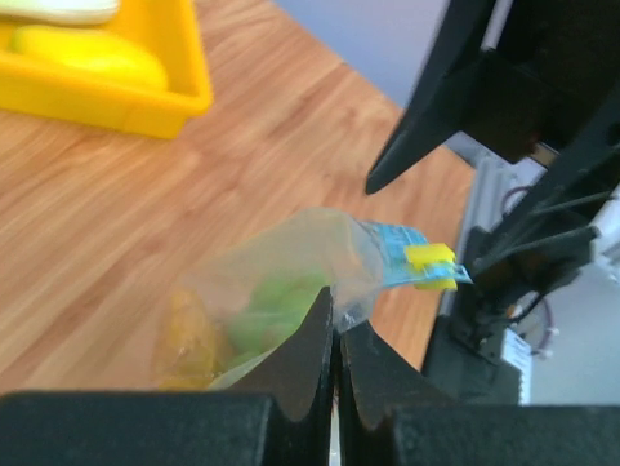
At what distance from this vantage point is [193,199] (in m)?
0.46

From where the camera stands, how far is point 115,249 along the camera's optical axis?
0.39 m

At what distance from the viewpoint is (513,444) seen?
3.1 cm

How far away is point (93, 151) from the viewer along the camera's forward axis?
1.407ft

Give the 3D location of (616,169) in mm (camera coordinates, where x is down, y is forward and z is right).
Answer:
(-27, 207, 132)

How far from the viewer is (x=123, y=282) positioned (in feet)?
1.24

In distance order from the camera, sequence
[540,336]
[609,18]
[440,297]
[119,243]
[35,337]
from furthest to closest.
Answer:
[540,336], [440,297], [119,243], [35,337], [609,18]

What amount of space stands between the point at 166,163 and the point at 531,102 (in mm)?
328

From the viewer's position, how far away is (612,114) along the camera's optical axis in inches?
7.26

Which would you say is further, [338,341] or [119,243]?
[119,243]

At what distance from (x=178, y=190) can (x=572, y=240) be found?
1.185ft

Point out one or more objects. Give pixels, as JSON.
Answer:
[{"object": "yellow slider", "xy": [429, 261]}]

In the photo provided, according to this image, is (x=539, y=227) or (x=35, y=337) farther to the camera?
(x=35, y=337)

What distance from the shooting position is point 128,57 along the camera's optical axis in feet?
1.41

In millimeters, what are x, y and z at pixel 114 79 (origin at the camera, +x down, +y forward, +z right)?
(-120, 400, -152)

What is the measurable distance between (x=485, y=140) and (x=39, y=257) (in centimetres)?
30.3

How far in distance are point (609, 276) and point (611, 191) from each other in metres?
0.68

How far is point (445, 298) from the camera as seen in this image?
554 millimetres
